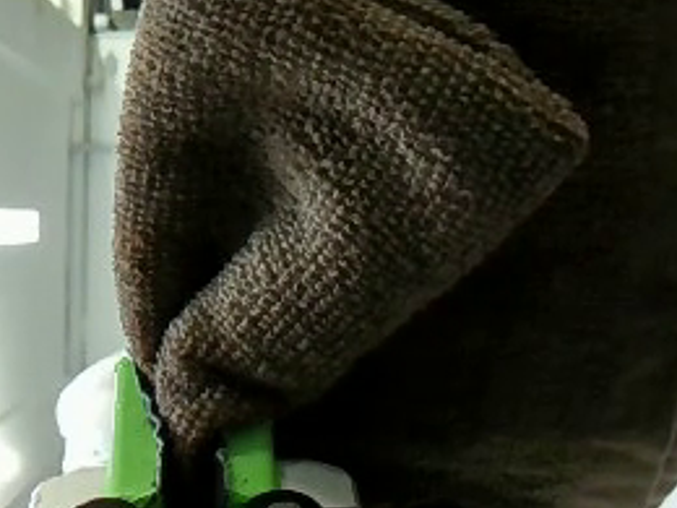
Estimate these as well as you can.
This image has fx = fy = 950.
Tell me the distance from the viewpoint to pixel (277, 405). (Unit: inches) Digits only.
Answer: 4.8
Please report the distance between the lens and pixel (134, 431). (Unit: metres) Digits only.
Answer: 0.121
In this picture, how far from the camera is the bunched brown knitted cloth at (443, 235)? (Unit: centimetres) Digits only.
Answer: 11.2
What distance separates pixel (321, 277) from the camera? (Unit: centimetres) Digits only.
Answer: 11.3
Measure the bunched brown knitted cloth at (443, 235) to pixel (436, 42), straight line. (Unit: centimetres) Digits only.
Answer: 2.2
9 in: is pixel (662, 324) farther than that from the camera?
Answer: No.
